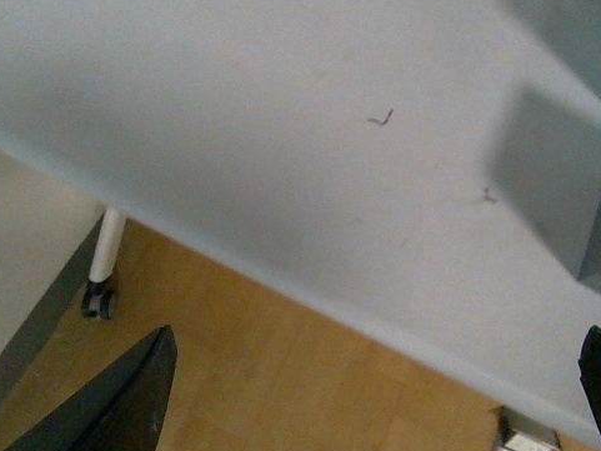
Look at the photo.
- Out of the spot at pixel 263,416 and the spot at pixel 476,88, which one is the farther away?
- the spot at pixel 263,416
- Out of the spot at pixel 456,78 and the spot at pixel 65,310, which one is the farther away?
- the spot at pixel 65,310
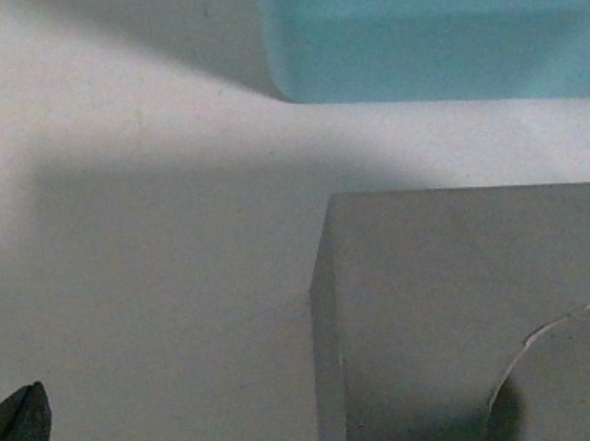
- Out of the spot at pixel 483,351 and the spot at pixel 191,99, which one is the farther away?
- the spot at pixel 191,99
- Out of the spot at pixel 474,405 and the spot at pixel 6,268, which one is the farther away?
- the spot at pixel 6,268
